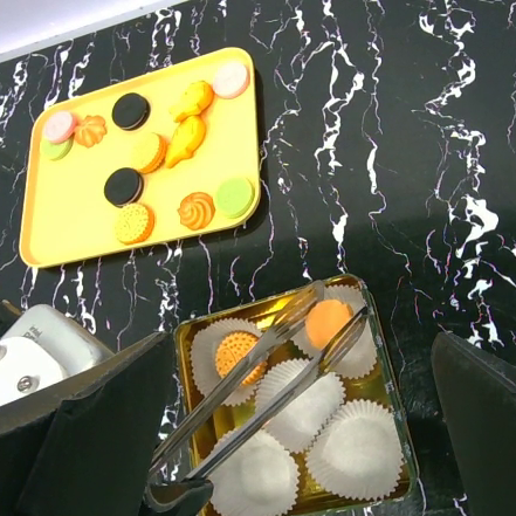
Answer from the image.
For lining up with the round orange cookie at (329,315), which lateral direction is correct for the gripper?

right

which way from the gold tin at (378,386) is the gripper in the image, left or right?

left

